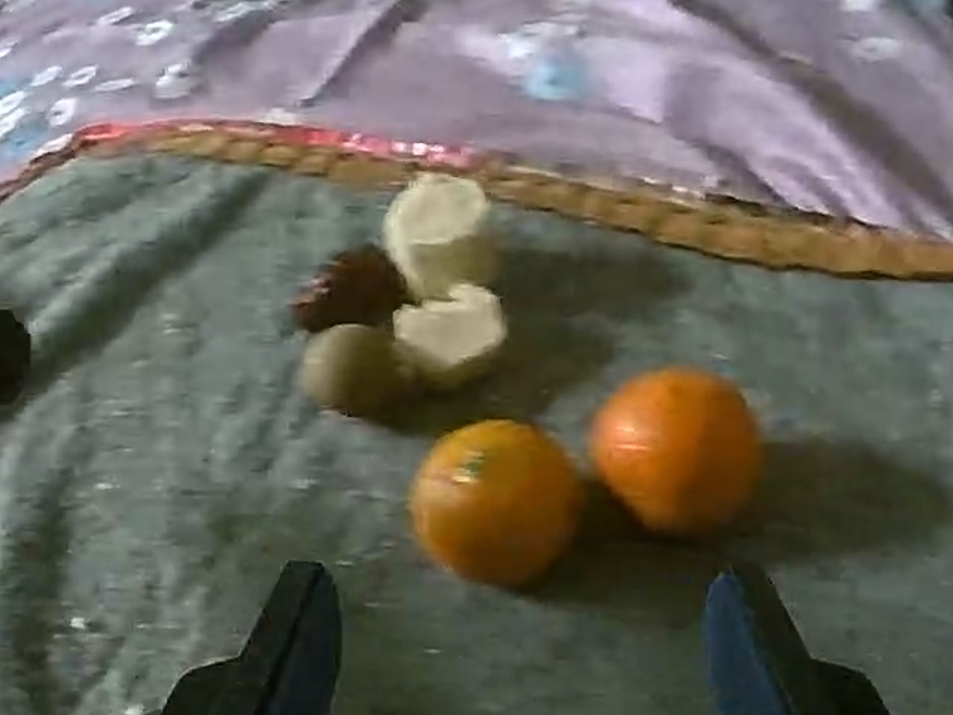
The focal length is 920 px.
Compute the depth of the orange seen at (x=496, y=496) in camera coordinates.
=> I'd estimate 177 mm.
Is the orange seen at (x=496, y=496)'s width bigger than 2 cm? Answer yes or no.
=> Yes.
